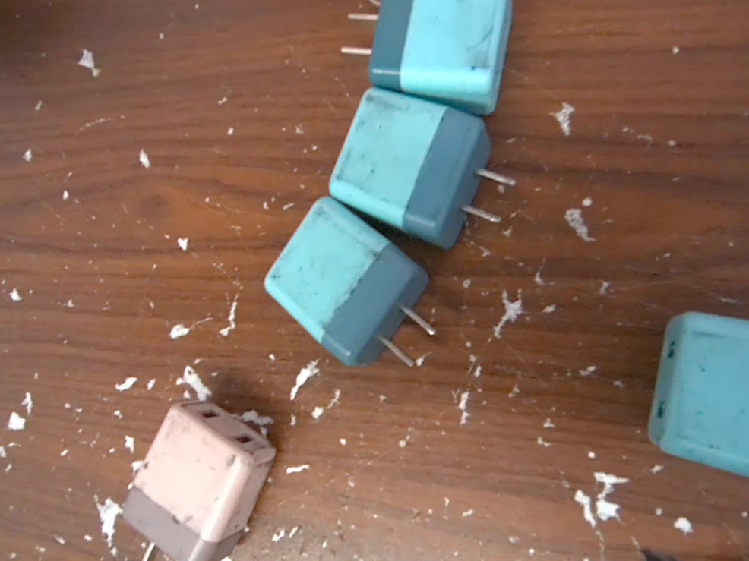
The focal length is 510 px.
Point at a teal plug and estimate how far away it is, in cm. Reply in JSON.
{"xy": [343, 279], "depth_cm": 17.9}
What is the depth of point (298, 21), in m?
0.225
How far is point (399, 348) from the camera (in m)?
0.183
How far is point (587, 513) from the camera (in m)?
0.178
